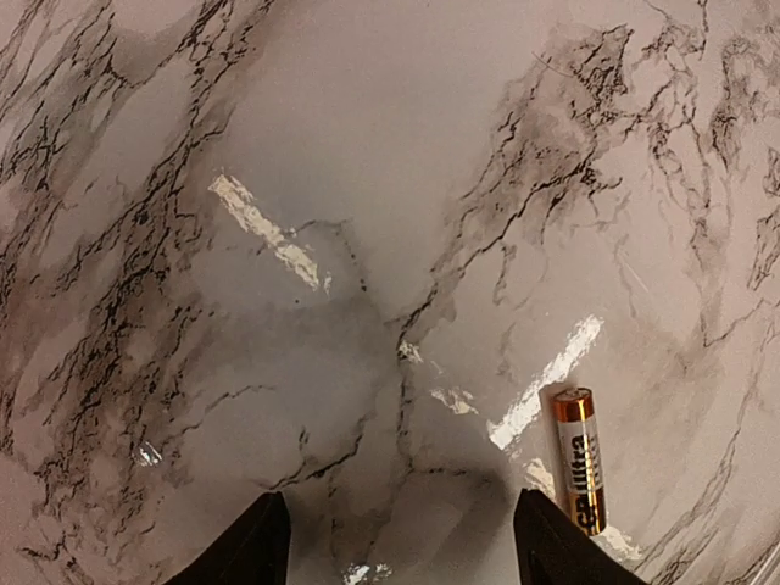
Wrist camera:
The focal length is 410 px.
> How far must the fingertips go to be at the small gold-ended battery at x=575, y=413? In centimetres, please. Roughly is fine.
5 cm
